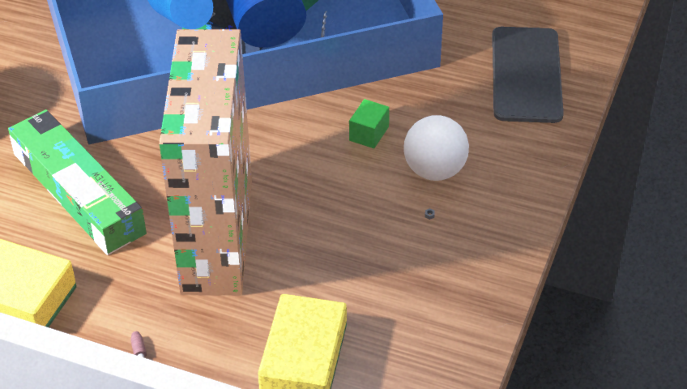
What's the distance between the phone at pixel [526, 74] and the ball at pixel [436, 147]? Report lengths in meters. A rough figure will do. Just the number.

0.2

i need the depth for point [327, 25]
Report lengths in meters. A rough figure will do. Just the number.

1.6

Between the box at pixel [207, 161] and point [605, 379], which is further from where the shot was taken?

point [605, 379]

Determine the distance from the box at pixel [207, 161] to point [327, 25]. Report lengths in meters. A rough figure will do. Just the number.

0.5

How far does the phone at pixel [526, 74] lie from the point of view of this shot? Report lengths in meters. A rough figure will do. Just the number.

1.5

Is point [246, 50] nearer to the camera than point [62, 298], or the other way round?

point [62, 298]

depth of the ball at pixel [436, 147]
Report lengths in meters. A rough figure will do. Just the number.

1.4

What is the depth value of point [238, 6]? Report lengths in meters. A rough figure will do. Just the number.

1.5

